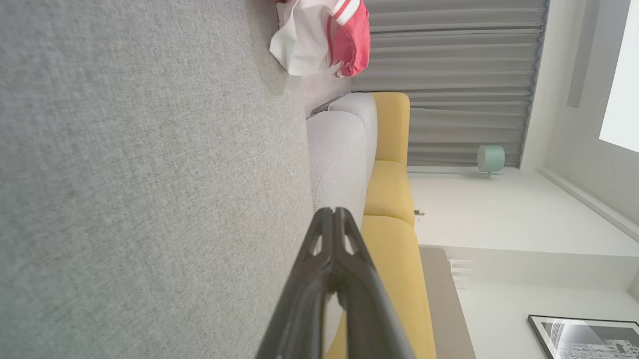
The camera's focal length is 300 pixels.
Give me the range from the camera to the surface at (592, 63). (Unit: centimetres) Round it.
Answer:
I'd say 267 cm.
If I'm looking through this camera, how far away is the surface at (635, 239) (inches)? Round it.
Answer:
The depth is 75 in.
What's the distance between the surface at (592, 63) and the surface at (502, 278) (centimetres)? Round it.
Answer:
I'd say 237 cm.
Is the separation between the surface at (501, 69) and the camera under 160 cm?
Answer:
no
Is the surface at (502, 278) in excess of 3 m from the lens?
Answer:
no
